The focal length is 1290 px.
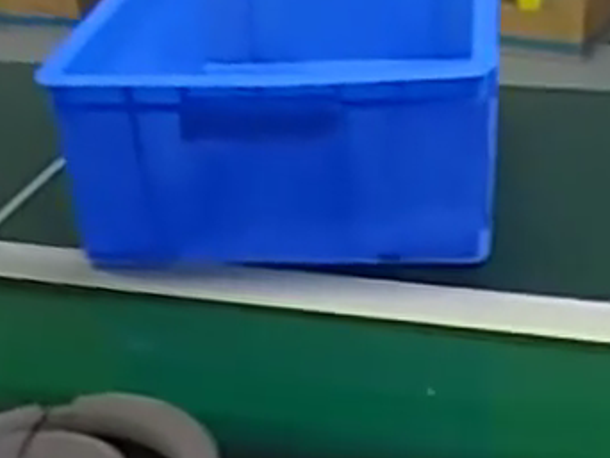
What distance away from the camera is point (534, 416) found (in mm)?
954

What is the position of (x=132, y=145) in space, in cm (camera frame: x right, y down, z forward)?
(-11.4, -5.6, 85.5)

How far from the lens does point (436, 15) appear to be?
117.0 centimetres

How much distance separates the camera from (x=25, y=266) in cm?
92.0

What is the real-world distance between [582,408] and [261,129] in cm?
32.4

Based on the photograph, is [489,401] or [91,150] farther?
[489,401]

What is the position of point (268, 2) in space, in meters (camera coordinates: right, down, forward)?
(-0.033, -0.204, 1.159)

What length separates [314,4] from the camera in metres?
1.166

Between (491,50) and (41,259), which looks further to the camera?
(41,259)

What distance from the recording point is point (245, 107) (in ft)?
2.719

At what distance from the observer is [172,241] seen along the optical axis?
0.892 metres

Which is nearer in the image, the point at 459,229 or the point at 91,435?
the point at 91,435

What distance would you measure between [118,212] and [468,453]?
31.8cm

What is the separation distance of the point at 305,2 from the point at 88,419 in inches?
21.89

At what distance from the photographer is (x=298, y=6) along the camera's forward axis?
116.6 cm

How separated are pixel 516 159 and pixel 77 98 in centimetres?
34.3

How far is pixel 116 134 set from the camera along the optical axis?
2.794 ft

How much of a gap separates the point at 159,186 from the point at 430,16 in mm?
402

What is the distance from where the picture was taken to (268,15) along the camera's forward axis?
1162 mm

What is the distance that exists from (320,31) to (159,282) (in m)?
0.356

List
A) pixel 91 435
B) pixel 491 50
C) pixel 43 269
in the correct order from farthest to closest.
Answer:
pixel 43 269 > pixel 491 50 > pixel 91 435

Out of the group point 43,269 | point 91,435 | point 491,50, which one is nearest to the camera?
point 91,435

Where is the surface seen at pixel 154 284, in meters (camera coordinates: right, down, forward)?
(-0.108, 0.039, 0.920)
